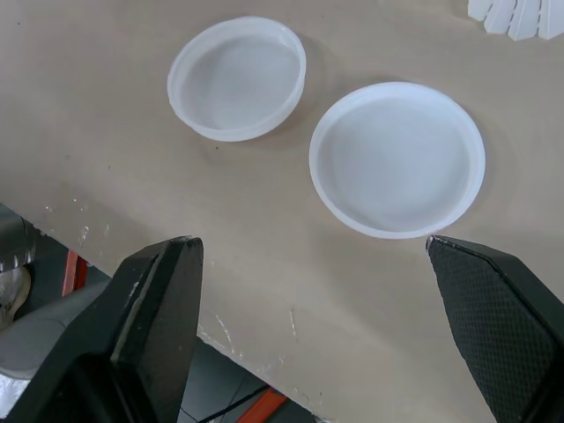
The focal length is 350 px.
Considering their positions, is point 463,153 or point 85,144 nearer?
point 463,153

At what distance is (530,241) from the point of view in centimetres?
12.4

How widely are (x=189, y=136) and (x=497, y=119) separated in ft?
0.46

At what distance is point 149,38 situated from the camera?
0.20 meters

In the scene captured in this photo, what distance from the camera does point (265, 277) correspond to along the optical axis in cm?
14.8

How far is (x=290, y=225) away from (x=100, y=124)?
0.13m

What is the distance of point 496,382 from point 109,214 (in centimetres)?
17.2

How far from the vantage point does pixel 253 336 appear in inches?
5.62

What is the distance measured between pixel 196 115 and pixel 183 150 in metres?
0.02

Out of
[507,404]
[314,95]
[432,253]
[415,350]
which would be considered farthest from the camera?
[314,95]

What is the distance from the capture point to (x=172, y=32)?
0.644 ft

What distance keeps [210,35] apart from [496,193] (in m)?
0.15

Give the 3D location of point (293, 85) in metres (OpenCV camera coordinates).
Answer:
(0.004, -0.063, 0.168)

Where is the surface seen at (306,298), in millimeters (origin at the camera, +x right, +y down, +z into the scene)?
(9, 35, 141)

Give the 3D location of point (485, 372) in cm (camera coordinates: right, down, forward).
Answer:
(4.2, 3.3, 7.0)

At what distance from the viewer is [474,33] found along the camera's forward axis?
0.15m

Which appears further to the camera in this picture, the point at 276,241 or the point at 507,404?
the point at 276,241

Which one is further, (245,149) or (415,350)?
(245,149)

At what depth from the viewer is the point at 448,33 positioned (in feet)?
0.51

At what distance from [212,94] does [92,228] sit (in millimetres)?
92

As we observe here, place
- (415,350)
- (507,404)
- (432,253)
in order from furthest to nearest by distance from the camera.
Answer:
(415,350) → (432,253) → (507,404)

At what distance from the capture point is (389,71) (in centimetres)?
15.8

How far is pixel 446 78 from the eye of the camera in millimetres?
150
